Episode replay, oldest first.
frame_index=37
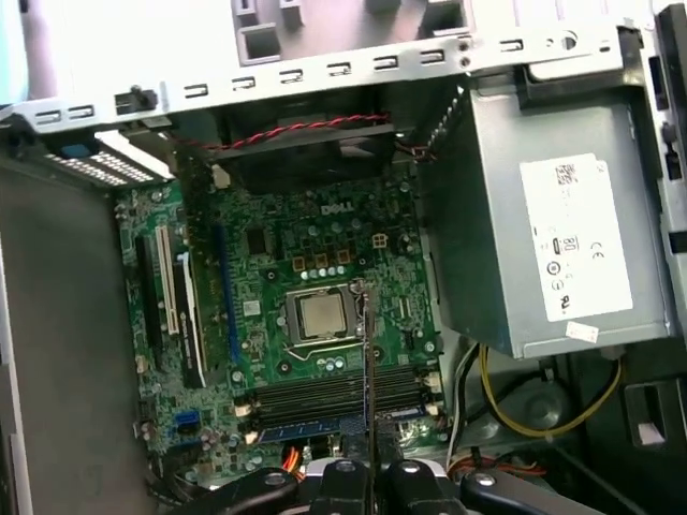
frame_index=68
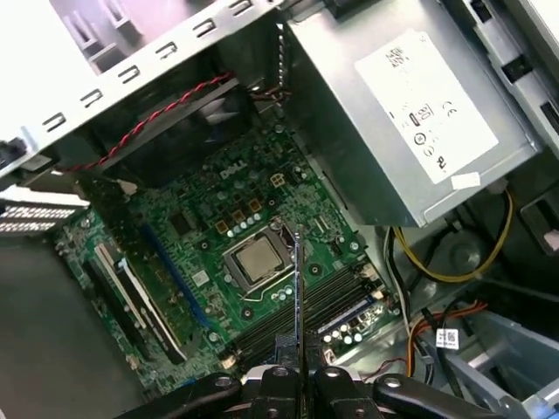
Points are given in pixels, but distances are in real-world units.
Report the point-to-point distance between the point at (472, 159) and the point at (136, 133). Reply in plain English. distance from the point at (472, 159) to the point at (136, 133) is roughly 0.180 m
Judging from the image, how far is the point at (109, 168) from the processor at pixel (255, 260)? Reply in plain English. The direct distance between the point at (109, 168) and the processor at pixel (255, 260) works out to 0.164 m.
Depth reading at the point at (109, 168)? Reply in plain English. The range from the camera to the point at (109, 168) is 0.188 m.
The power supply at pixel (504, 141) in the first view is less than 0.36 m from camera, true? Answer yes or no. yes
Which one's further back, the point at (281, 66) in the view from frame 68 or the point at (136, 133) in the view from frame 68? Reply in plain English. Looking at the point at (281, 66) in the view from frame 68 and the point at (136, 133) in the view from frame 68, the one further back is the point at (281, 66) in the view from frame 68.
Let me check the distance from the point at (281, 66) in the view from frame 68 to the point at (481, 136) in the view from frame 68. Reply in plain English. The actual distance between the point at (281, 66) in the view from frame 68 and the point at (481, 136) in the view from frame 68 is close to 0.139 m.
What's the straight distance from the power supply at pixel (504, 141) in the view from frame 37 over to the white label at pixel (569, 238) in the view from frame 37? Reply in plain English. A string stretched from the power supply at pixel (504, 141) in the view from frame 37 to the white label at pixel (569, 238) in the view from frame 37 would measure 0.057 m.
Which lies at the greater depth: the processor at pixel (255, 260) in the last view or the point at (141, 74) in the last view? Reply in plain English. Of the two, the processor at pixel (255, 260) in the last view and the point at (141, 74) in the last view, the farther is the processor at pixel (255, 260) in the last view.
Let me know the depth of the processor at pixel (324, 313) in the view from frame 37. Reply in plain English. The z-distance from the camera to the processor at pixel (324, 313) in the view from frame 37 is 0.340 m.
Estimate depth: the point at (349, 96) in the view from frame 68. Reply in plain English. In camera coordinates, the point at (349, 96) in the view from frame 68 has a depth of 0.187 m.
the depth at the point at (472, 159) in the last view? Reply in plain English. Looking through the camera, the point at (472, 159) in the last view is about 0.186 m away.
